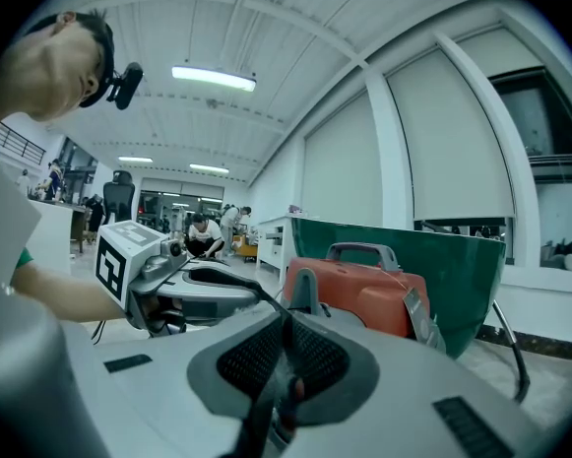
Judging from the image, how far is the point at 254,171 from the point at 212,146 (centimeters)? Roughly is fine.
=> My estimate is 157 centimeters.
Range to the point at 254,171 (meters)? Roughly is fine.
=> Somewhere near 4.76 meters.
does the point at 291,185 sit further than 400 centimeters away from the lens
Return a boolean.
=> False
